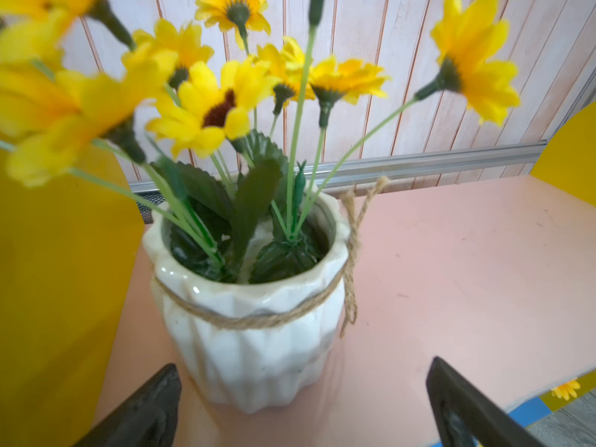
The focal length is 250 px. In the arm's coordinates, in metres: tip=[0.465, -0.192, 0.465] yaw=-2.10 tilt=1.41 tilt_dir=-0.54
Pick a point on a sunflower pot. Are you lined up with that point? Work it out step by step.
Sunflower pot: at (251, 368)
Going straight down, the gripper lands at: (301, 418)
Error right in the picture ≈ -0.021 m
Error up in the picture ≈ 0.000 m
Picture right, in the arm's axes = (cos(yaw), sin(yaw)) = (cos(-2.10), sin(-2.10)) = (-0.505, -0.863)
Picture up, in the arm's axes = (-sin(yaw), cos(yaw)) = (0.863, -0.505)
Move = error right · picture right + error up · picture up = -0.021 · (-0.505, -0.863) + 0.000 · (0.863, -0.505) = (0.011, 0.018) m
New position = tip + move = (0.465, -0.192) + (0.011, 0.018) = (0.476, -0.174) m
Length of the move = √(0.011² + 0.018²) = 0.021 m
Lined up (within 0.02 m)? 0.021 ≥ 0.02, so no
